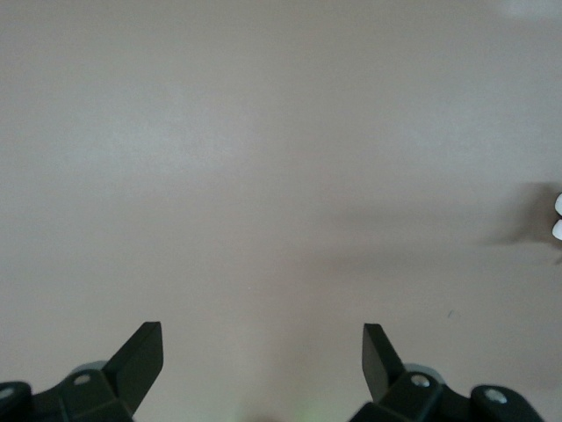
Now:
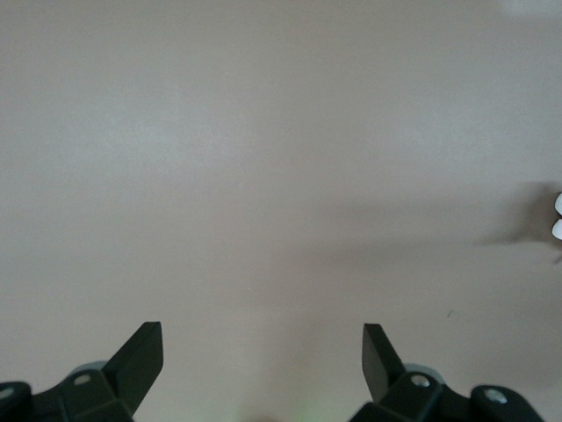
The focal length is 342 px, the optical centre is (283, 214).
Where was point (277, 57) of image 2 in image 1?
[277, 60]
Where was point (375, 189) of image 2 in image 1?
[375, 189]
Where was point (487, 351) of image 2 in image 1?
[488, 352]
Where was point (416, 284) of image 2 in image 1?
[416, 284]
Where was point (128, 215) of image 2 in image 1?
[131, 215]
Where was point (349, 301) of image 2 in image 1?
[350, 301]
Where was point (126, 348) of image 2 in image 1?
on the gripper
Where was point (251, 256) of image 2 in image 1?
[252, 256]
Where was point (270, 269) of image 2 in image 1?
[270, 269]
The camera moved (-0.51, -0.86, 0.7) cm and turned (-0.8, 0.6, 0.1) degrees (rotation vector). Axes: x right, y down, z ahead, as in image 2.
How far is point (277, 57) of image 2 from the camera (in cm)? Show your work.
In image 1: (277, 60)
Lens distortion: small
Corrected for the turn = (277, 60) rotated by (0.8, -0.6, -0.1) degrees = (273, 54)
Shift in x = 273 - 277 = -4 px, too small to triangulate
Depth: about 60.8 cm
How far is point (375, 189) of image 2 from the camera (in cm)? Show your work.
In image 1: (375, 189)
Lens distortion: small
Corrected for the turn = (375, 189) rotated by (0.8, -0.6, -0.1) degrees = (371, 184)
Shift in y = 184 - 189 = -5 px, too small to triangulate
Depth: about 64.9 cm
